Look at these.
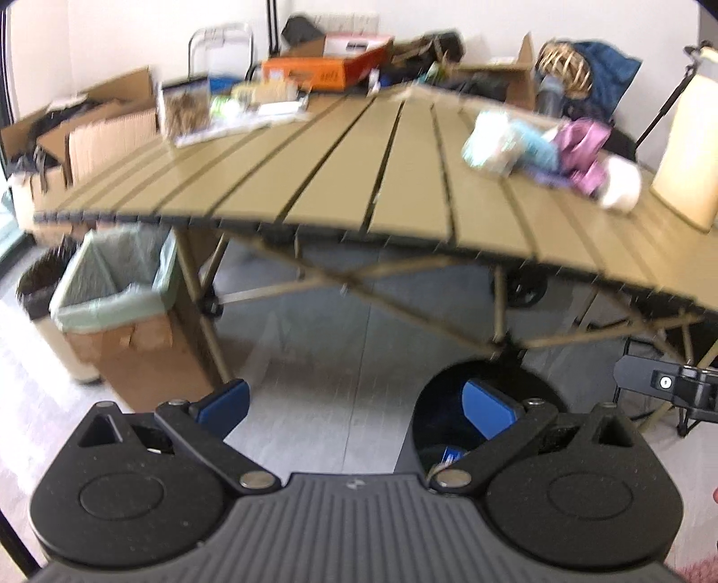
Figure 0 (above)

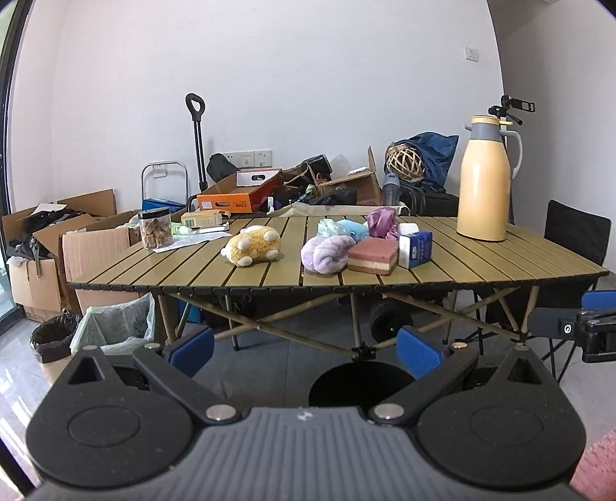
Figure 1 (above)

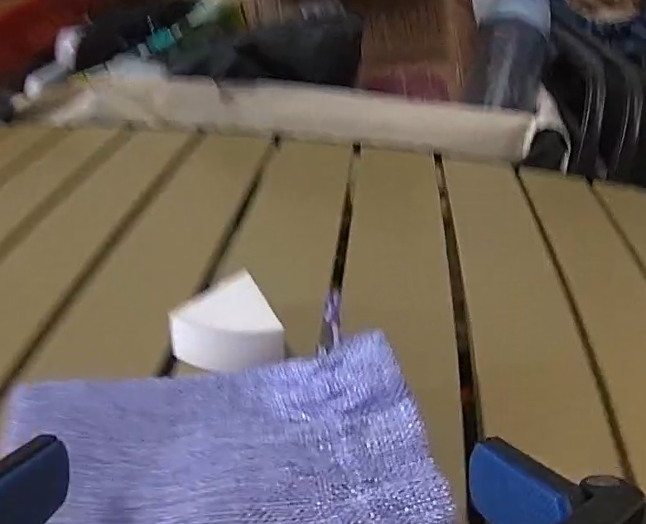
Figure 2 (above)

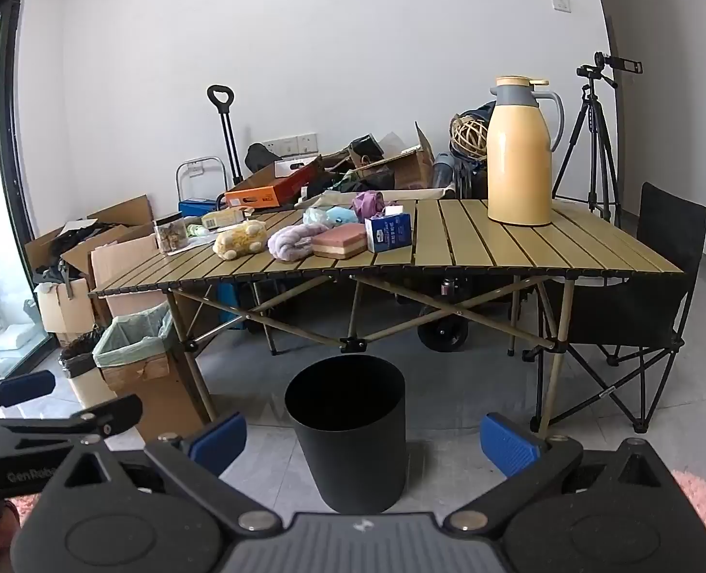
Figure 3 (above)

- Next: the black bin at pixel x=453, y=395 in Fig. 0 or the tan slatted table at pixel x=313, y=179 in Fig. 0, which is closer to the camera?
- the tan slatted table
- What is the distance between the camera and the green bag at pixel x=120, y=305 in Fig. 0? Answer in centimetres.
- roughly 37.6 cm
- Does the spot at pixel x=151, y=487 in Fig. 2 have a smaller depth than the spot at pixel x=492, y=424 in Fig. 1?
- no
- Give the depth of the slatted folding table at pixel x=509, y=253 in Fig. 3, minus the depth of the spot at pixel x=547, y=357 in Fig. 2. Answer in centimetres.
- 26.7 cm
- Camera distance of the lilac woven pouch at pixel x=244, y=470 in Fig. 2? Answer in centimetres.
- roughly 18.3 cm
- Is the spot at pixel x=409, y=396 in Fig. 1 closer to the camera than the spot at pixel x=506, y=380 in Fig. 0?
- yes
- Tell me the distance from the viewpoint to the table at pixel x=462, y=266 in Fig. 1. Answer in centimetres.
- roughly 46.6 cm
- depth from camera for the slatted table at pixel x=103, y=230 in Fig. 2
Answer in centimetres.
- roughly 32.5 cm
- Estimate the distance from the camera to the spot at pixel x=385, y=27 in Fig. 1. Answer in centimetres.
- roughly 116.3 cm
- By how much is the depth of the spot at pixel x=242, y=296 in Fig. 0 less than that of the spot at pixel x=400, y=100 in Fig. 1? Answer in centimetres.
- 89.4 cm
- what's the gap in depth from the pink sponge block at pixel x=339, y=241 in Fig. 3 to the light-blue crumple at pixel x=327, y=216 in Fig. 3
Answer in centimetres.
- roughly 12.3 cm
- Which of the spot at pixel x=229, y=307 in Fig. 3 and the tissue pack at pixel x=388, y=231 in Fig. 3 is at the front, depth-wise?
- the tissue pack at pixel x=388, y=231 in Fig. 3
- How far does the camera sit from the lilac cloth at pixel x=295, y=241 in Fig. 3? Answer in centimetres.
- roughly 57.7 cm
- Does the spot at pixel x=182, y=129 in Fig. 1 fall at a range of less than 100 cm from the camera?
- no
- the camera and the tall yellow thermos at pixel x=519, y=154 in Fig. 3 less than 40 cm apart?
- no
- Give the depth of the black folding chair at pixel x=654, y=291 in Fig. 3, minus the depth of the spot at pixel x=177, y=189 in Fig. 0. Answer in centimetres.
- 38.5 cm
